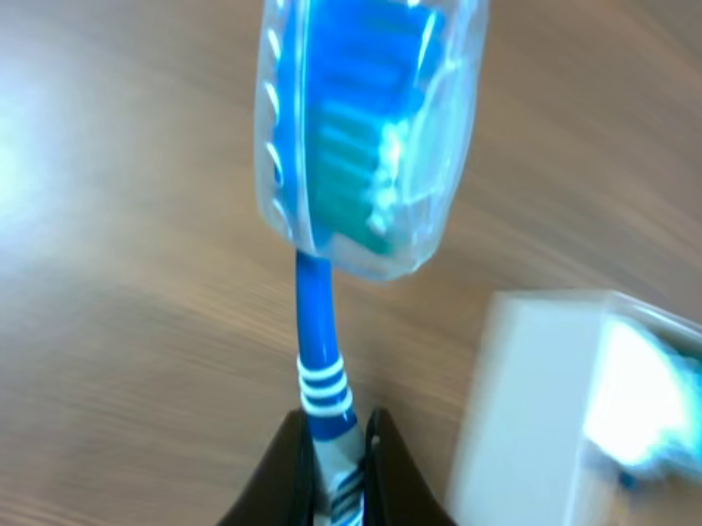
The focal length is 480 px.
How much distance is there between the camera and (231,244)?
285 mm

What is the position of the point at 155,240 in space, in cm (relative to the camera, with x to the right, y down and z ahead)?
(-11.2, -1.3, 26.9)

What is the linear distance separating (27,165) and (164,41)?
0.344 ft

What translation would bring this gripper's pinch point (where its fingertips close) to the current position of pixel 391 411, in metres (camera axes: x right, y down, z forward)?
(0.030, 0.065, 0.222)

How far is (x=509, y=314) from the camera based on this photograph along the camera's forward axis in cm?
34.7

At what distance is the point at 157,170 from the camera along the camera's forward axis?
271 mm

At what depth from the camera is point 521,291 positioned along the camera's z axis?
36.2 cm

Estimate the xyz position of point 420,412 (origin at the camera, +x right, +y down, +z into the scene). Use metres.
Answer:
(0.047, 0.103, 0.326)

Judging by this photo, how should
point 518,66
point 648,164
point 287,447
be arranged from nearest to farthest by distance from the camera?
point 287,447 < point 518,66 < point 648,164

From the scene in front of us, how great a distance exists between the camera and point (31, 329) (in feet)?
0.802

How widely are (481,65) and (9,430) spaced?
381 mm

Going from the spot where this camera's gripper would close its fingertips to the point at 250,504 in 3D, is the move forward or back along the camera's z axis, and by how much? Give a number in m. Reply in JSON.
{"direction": "back", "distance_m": 0.036}

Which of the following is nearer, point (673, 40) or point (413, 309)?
point (413, 309)

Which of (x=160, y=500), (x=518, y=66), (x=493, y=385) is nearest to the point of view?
(x=160, y=500)

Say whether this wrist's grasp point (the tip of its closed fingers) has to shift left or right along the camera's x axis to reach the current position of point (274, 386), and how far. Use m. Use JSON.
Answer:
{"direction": "left", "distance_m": 0.044}

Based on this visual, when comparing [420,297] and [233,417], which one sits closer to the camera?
[233,417]

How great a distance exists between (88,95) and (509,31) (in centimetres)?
30.5

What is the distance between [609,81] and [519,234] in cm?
16.8

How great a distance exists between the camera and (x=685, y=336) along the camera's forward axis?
294 millimetres

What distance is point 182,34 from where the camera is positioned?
28.0cm

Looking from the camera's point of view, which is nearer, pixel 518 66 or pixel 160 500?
pixel 160 500

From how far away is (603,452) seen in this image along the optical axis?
28.3 centimetres

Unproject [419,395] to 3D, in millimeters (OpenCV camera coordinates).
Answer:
(46, 91, 326)

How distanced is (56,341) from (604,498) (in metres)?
0.413

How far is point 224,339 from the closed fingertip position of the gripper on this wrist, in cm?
19.9

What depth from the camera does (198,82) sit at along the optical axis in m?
0.282

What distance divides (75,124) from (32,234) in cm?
6.4
